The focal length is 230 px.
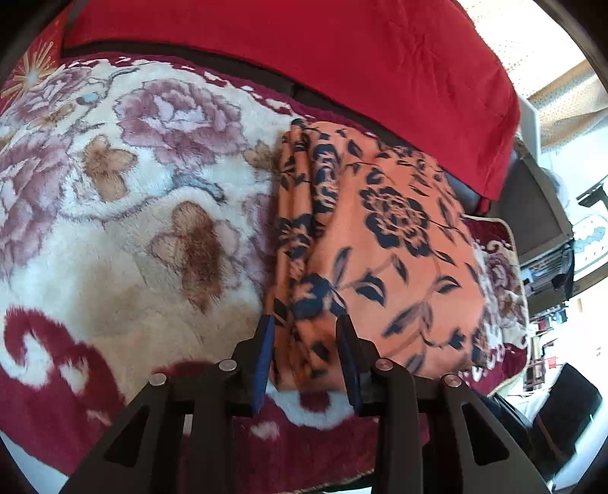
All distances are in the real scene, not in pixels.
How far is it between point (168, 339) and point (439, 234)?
8.75 inches

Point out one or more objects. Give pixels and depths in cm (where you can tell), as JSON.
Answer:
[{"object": "orange cloth", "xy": [388, 243], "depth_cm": 15.2}, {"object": "plush floral blanket", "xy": [152, 228], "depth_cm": 12.6}, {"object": "red cover", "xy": [342, 57]}]

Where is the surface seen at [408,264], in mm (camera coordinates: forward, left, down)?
(149, -72, 3)

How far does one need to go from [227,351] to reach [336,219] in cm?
10.8

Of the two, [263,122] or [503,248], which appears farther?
[503,248]

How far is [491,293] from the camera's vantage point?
478 mm

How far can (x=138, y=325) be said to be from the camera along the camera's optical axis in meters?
0.103

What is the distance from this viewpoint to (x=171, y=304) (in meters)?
0.120

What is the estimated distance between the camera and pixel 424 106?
365 millimetres

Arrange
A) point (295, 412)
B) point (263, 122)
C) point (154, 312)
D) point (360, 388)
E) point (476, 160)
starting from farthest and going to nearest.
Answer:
point (476, 160), point (263, 122), point (295, 412), point (154, 312), point (360, 388)

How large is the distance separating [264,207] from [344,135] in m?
0.106

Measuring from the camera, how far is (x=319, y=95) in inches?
13.03

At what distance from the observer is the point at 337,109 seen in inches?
13.74

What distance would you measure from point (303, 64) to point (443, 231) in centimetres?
33.9

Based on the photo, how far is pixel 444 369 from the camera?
0.424ft

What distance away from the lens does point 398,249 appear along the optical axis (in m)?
0.152

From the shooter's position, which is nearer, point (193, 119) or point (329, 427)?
point (329, 427)

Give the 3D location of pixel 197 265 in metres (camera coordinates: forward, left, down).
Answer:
(0.139, 0.068, 0.003)
